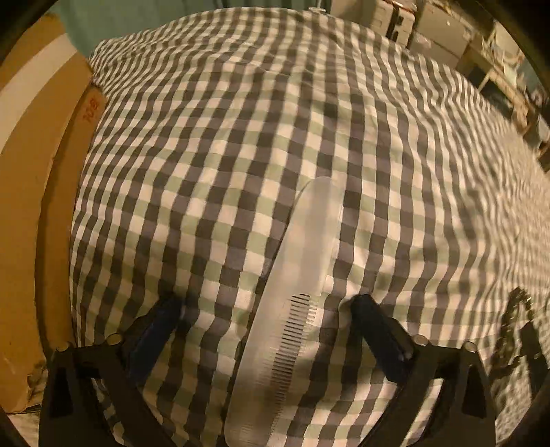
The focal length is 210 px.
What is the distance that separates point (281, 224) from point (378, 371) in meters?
0.091

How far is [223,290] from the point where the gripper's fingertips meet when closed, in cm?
4.4

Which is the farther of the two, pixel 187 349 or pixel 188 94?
pixel 188 94

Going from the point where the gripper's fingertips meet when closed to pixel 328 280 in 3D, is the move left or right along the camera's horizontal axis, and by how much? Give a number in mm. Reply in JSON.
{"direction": "right", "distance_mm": 28}

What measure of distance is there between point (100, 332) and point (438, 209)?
22.1 cm

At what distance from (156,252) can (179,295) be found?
0.025 metres

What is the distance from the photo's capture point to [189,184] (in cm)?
10.4

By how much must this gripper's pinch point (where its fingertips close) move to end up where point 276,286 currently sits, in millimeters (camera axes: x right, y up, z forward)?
(3, 11, -38)

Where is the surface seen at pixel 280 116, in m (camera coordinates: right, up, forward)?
(0.006, 0.070, 0.111)

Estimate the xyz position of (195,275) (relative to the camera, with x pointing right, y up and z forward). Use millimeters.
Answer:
(-35, -19, 95)

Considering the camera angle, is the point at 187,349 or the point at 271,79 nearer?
the point at 187,349

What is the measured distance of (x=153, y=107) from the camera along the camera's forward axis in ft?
0.399

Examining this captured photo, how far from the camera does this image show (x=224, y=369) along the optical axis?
8.4 cm

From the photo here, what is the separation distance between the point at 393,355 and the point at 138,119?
0.686 ft

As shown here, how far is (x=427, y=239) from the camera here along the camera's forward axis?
0.319ft

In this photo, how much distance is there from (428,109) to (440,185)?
0.075m

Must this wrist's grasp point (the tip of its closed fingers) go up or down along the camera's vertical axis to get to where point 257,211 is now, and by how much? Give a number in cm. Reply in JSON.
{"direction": "up", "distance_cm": 4.6}

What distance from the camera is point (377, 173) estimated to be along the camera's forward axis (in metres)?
0.107

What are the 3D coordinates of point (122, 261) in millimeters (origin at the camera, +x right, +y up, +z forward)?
(-83, -15, 97)

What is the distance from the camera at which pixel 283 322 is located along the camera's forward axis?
89mm

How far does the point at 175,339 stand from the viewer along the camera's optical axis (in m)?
0.088

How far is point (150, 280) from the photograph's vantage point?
0.095 metres

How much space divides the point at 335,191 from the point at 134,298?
0.397 feet

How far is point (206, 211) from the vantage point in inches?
3.94

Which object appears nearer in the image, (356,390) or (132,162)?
(356,390)
